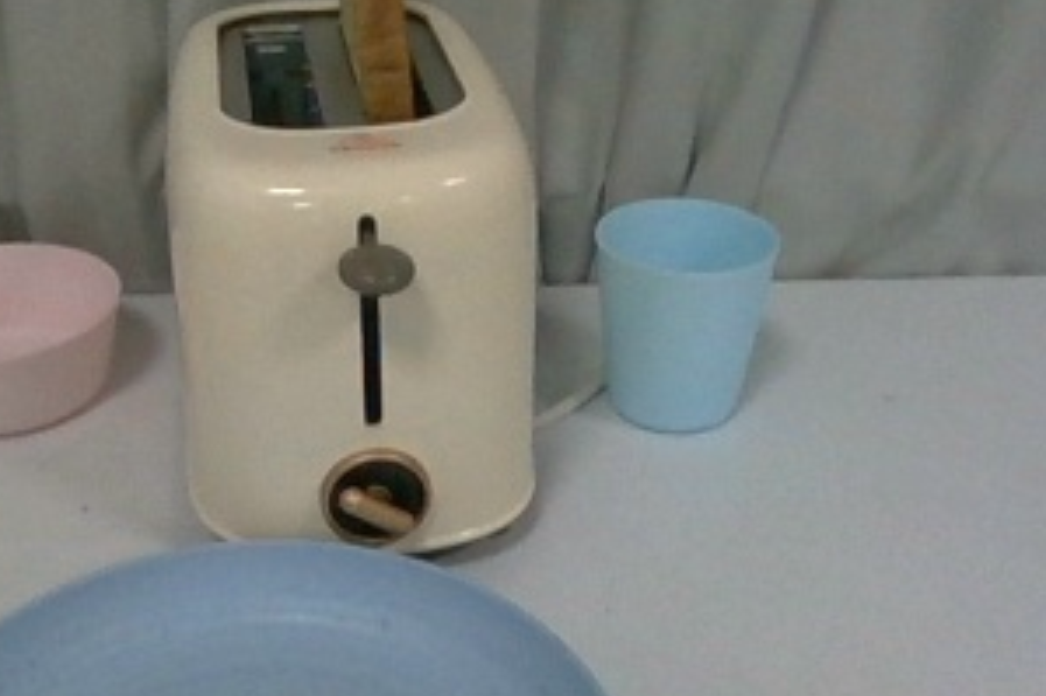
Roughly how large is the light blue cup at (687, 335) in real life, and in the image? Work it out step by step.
Physical size ~ 10.5 cm
Edge pixels: (687, 201), (687, 431)
Size in the image = 431 - 201 = 230 px
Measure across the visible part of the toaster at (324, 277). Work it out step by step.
Physical size ~ 12.6 cm
Edge pixels: (175, 284), (535, 268)
Size in the image = sqrt((535 - 175)**2 + (284 - 268)**2) = 360 px
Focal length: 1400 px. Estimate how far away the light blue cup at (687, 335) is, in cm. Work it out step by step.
Distance from the camera = focal length * physical size / size in the image = 1400 * 10.5 / 230 = 63.9 cm
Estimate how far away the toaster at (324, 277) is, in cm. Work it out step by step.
Distance from the camera = focal length * physical size / size in the image = 1400 * 12.6 / 360 = 49.0 cm
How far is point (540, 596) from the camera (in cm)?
52.1
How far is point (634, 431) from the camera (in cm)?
61.5
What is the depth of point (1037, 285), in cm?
73.0
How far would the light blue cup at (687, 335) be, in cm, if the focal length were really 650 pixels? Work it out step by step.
Distance from the camera = focal length * physical size / size in the image = 650 * 10.5 / 230 = 29.7 cm
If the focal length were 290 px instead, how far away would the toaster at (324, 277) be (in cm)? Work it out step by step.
Distance from the camera = focal length * physical size / size in the image = 290 * 12.6 / 360 = 10.2 cm
